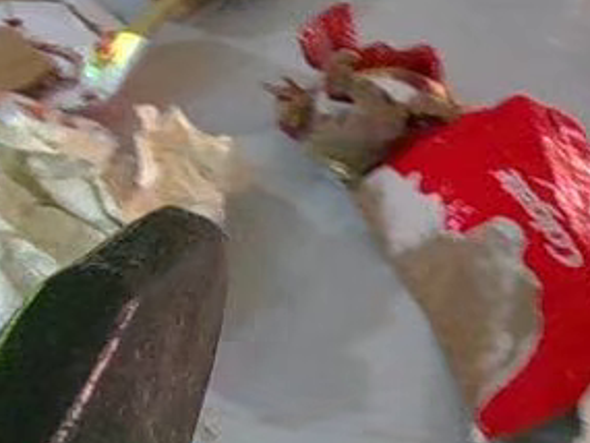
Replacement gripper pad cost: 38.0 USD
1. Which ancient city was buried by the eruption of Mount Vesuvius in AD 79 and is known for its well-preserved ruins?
Pompeii was buried by the eruption of Mount Vesuvius in AD 79.
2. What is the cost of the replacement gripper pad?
38.0 USD
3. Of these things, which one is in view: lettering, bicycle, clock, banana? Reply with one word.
Lettering
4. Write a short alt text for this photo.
Crumpled wrappers and a bright red item with white lettering lie on a grey surface near a dark gripper finger.
5. In this photo, does point <96, 166> lie less than 0.3 m from the point the shot was taken from? Yes or no?
yes
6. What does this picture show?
It shows a close-up of a grey surface scattered with crumpled pale and red litter, with a dark rounded finger reaching in from the lower left.
7. Depth to the point at <555, 255>, please.
0.232 m
8. From where this photo was taken, how far away is point <7, 334>?
0.074 m
